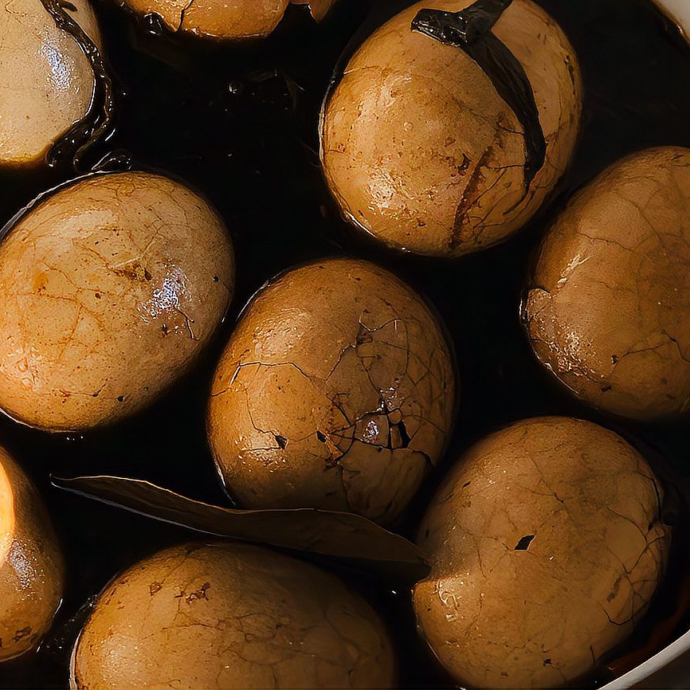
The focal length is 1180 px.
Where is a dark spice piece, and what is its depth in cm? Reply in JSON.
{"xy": [262, 525], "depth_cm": 20.3}
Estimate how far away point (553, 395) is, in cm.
22.5
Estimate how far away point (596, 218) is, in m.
0.220
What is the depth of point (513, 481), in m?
0.204
